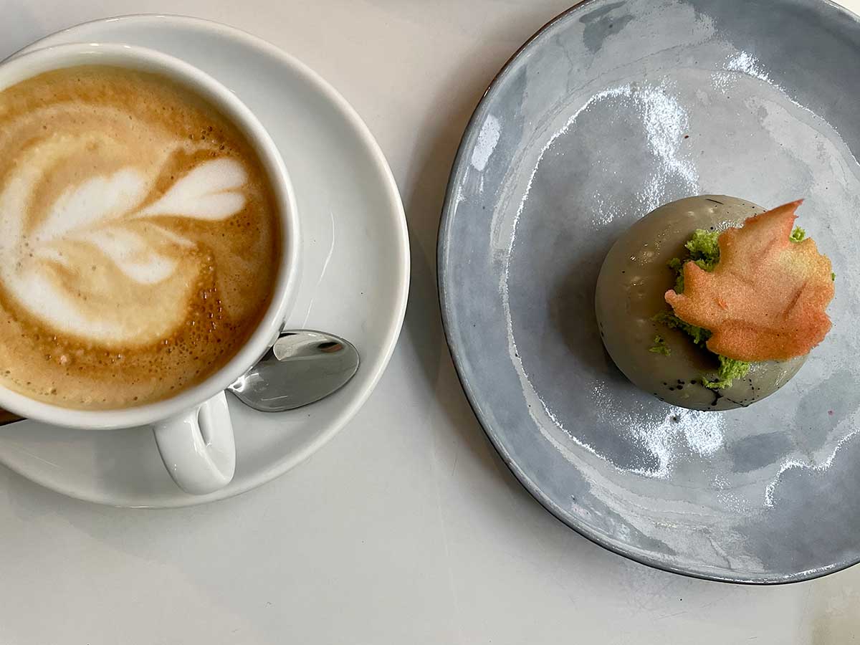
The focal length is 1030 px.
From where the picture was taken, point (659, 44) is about 36.4 centimetres away.
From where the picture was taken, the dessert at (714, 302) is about 31.3 centimetres away.
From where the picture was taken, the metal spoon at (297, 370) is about 33.6 centimetres away.
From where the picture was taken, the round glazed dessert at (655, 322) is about 33.3 centimetres away.
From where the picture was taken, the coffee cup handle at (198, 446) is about 30.1 centimetres away.
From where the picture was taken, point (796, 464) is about 37.4 centimetres away.
